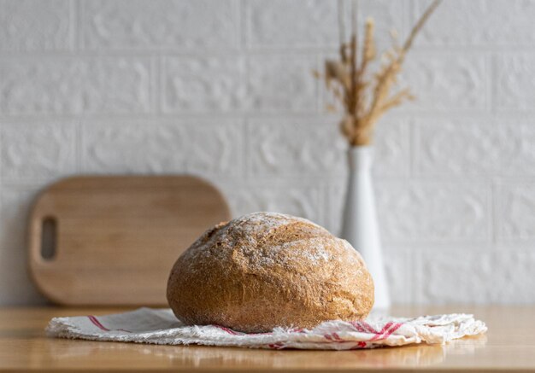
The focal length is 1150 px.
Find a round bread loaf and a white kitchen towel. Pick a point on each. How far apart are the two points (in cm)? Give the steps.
Round bread loaf: at (268, 276), depth ≈ 117.6 cm
White kitchen towel: at (275, 339), depth ≈ 113.5 cm
Difference in the image plane ≈ 6.0 cm
Depth difference = 117.6 - 113.5 = 4.1 cm
Distance = √(difference in the image plane² + depth difference²) = √(6.0² + 4.1²) = 7.3 cm
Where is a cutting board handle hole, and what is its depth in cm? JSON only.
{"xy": [49, 238], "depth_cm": 173.9}
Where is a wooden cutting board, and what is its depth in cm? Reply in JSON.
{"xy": [116, 236], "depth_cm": 171.9}
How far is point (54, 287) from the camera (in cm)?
170.7
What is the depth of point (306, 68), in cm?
175.0
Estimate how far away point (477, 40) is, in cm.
175.0
